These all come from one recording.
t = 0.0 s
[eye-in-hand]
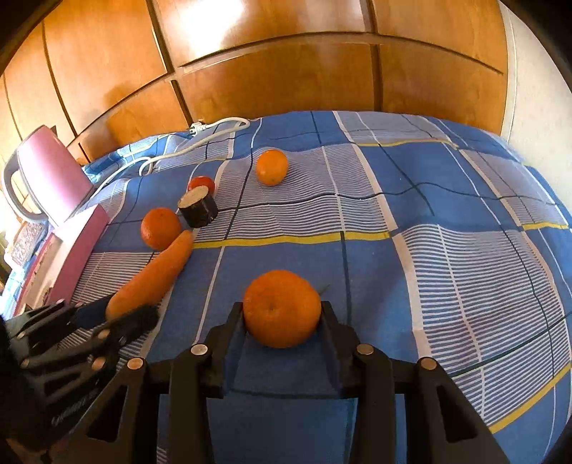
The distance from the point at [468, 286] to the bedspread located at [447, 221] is 5.6 cm.
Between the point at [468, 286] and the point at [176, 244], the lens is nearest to the point at [468, 286].
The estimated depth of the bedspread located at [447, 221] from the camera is 13.5 cm.
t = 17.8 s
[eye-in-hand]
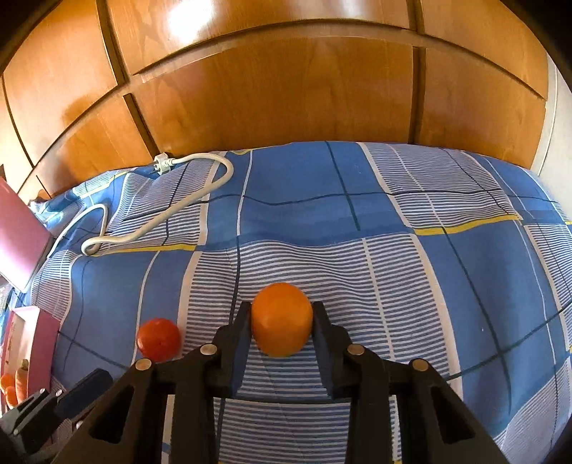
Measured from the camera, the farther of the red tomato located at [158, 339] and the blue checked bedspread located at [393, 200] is the blue checked bedspread.
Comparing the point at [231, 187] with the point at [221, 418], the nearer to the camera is the point at [221, 418].
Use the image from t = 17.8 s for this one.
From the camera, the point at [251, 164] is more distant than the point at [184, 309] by 8.7 cm.
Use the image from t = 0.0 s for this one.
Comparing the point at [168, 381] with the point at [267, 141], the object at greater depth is the point at [267, 141].
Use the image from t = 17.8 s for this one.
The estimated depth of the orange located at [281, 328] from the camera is 9.7 cm.
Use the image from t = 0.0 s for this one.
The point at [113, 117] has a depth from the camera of 34.2 cm.
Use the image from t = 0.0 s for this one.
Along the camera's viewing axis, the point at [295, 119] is 31.6 cm out.
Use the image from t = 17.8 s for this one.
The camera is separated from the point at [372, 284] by 12.7 cm.
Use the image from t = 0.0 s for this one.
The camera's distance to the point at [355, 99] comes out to 33.0 cm.
